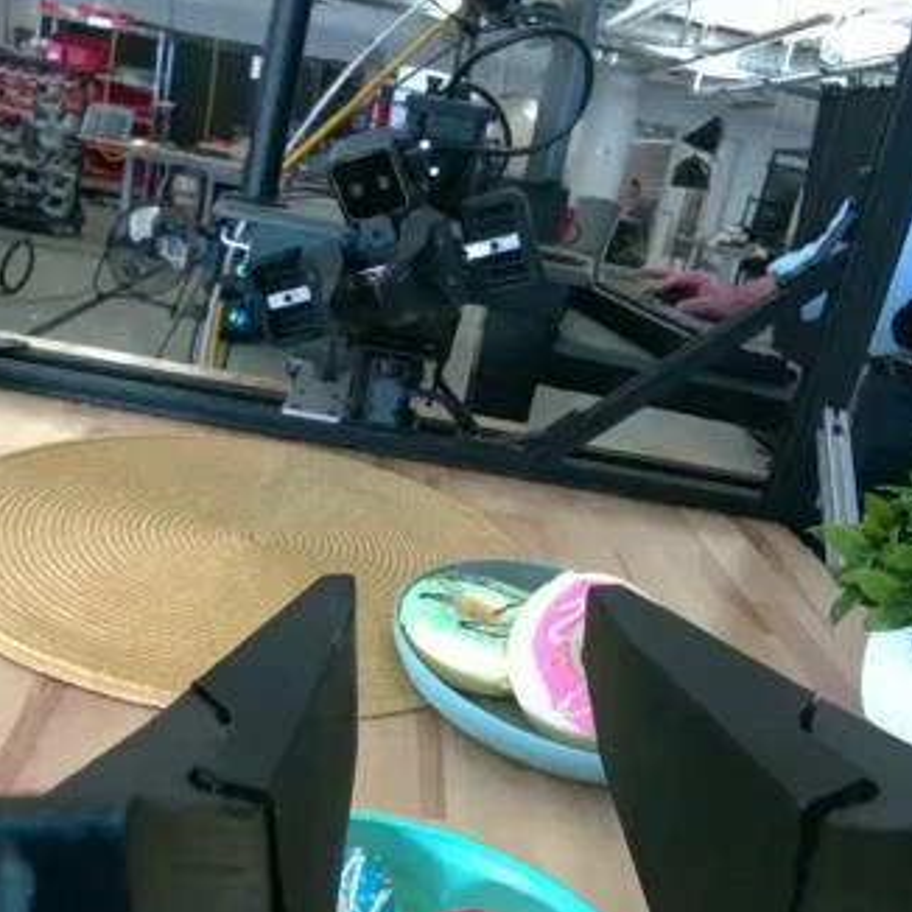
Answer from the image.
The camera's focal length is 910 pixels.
Query: Looking at the wrist camera feed, what's the up/down separation between the larger teal plate at (454,874) and the gripper's pointing line (inches)?
Result: 6.7 inches down in the wrist view.
Query: What's the forward offset of the larger teal plate at (454,874) from the fingertips along the tool axis (inches)?
Result: Around 5.3 inches forward.
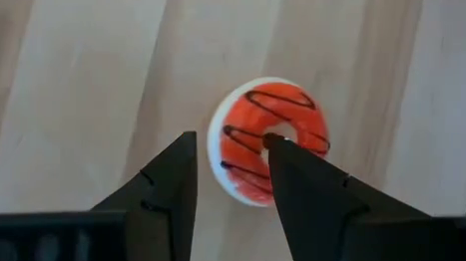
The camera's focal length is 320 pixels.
Query: What's the forward offset of the tiny donut from the fingertips along the tool axis (inches)?
Result: Around 0.9 inches forward.
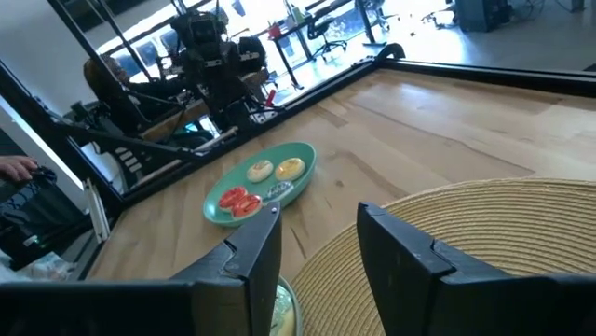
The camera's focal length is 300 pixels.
Query: What's the forward offset of the teal plate at (292,149) from the fingertips along the tool axis (inches)?
Result: Around 16.7 inches forward.
